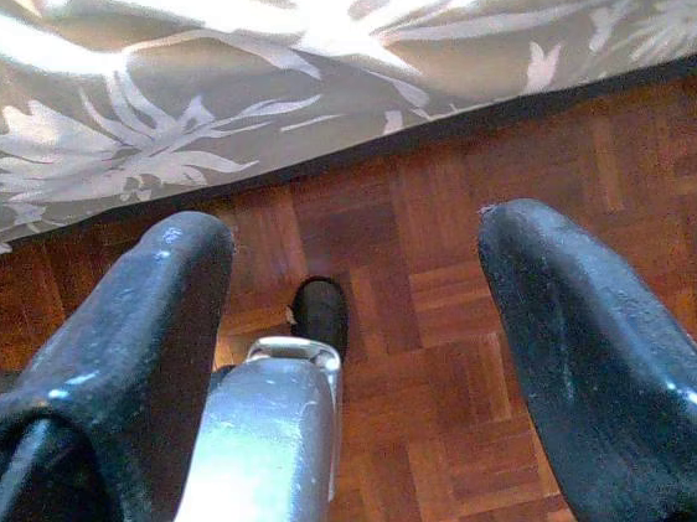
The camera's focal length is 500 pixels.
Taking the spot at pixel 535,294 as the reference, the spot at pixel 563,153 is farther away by 57 centimetres.
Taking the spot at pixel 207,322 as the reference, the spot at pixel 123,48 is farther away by 15 centimetres.
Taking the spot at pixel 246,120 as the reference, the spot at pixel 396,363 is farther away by 39 centimetres.
